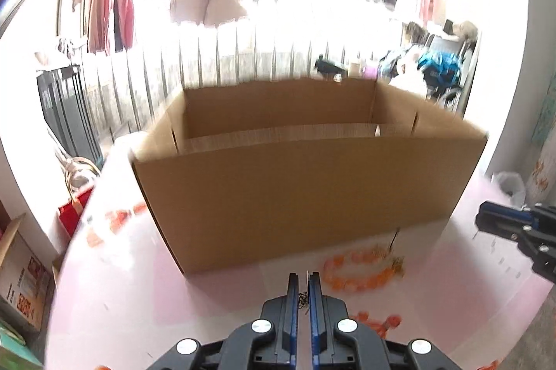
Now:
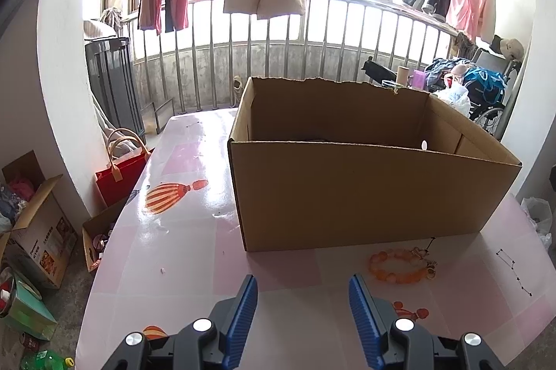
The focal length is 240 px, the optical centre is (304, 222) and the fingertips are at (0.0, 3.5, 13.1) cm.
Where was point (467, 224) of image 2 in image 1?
[435, 209]
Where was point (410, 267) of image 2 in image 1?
[373, 269]
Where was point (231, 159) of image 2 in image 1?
[138, 178]
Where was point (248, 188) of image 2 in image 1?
[165, 206]
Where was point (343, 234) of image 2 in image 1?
[285, 243]
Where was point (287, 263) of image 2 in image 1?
[227, 283]
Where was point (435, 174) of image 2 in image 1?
[388, 159]
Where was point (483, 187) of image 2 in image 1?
[445, 167]
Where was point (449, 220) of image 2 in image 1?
[413, 207]
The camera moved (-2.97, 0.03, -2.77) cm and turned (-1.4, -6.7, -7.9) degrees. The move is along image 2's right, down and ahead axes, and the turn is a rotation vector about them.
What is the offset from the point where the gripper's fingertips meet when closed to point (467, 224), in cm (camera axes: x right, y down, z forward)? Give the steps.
Match in image 1: (435, 209)
Lens distortion: too large to triangulate
Depth by eye ≈ 24.1 cm
Right of the camera ≈ 19.8 cm
Down from the camera ≈ 0.3 cm
From the fingertips = (right, down, depth) − fingertips = (19.8, 0.3, 24.1) − (0.0, 3.5, 13.1) = (19.8, -3.2, 11.0) cm
If I closed now, would that point be between the fingertips? no
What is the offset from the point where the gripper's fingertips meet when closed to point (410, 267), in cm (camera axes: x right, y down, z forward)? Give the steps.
Match in image 1: (373, 269)
Lens distortion: too large to triangulate
Depth by eye ≈ 21.9 cm
Right of the camera ≈ 10.6 cm
Down from the camera ≈ 4.6 cm
From the fingertips = (right, down, depth) − fingertips = (10.6, 4.6, 21.9) − (0.0, 3.5, 13.1) = (10.6, 1.1, 8.8) cm
If I closed now, would that point be between the fingertips? no
